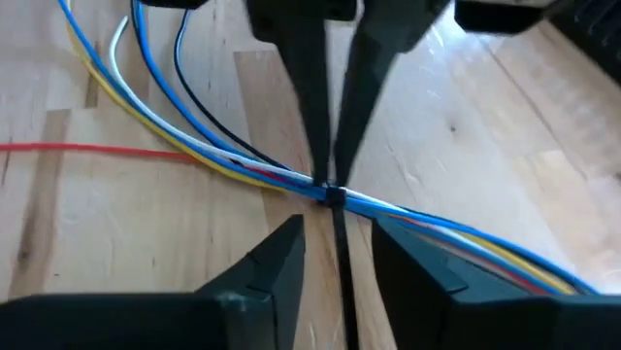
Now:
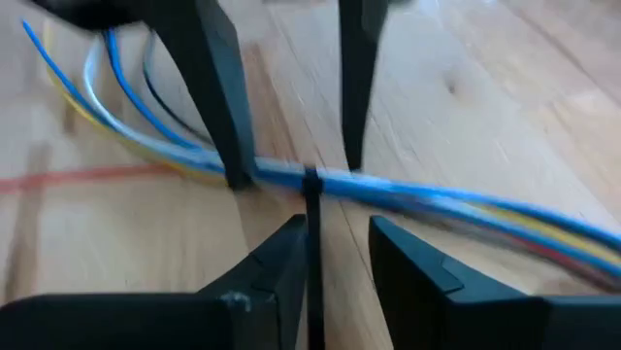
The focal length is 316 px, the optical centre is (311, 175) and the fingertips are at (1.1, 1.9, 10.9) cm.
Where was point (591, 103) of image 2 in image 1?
[555, 160]
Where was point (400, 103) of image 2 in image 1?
[410, 133]
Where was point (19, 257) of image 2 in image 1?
[34, 222]
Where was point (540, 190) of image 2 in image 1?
[515, 228]
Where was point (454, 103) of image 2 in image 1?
[454, 141]
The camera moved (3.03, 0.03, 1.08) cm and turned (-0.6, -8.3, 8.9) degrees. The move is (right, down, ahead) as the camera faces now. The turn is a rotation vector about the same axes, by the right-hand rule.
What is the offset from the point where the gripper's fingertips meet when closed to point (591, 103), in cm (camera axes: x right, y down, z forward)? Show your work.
Match in image 1: (555, 160)
Lens distortion: small
Corrected for the turn = (555, 160) rotated by (0.6, 8.3, -8.9) degrees = (632, 108)
Disparity in x = 632 - 591 = 41 px
Pixels from centre = 632 - 311 = 321 px
Depth = (focal length * move right - pixels from centre * move ahead) / disparity = (316 * 3.03 - 321 * 1.08) / 41 = (957.48 - 346.68) / 41 = 610.8 / 41 = 14.9 cm
Right of the camera ≈ 13.4 cm
Down from the camera ≈ -3.4 cm
From the fingertips = (right, down, depth) - fingertips = (13.4, -3.4, 14.9) - (1.1, 1.9, 10.9) = (12.3, -5.3, 4.0) cm
Would the fingertips close on that exact spot? no
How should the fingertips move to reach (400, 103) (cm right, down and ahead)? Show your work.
Match in image 1: (410, 133)
Lens distortion: small
Corrected for the turn = (410, 133) rotated by (0.6, 8.3, -8.9) degrees = (454, 108)
Disparity in x = 454 - 400 = 54 px
Pixels from centre = 454 - 311 = 143 px
Depth = (focal length * move right - pixels from centre * move ahead) / disparity = (316 * 3.03 - 143 * 1.08) / 54 = (957.48 - 154.44) / 54 = 803.04 / 54 = 14.9 cm
Right of the camera = (x - centre x) * depth / focal length = (400 - 311) * 14.9 / 316 = 4.2 cm
Down from the camera = (y - centre y) * depth / focal length = (103 - 175) * 14.9 / 316 = -3.4 cm
From the fingertips = (right, down, depth) - fingertips = (4.2, -3.4, 14.9) - (1.1, 1.9, 10.9) = (3.1, -5.3, 4.0) cm
Would the fingertips close on that exact spot? no
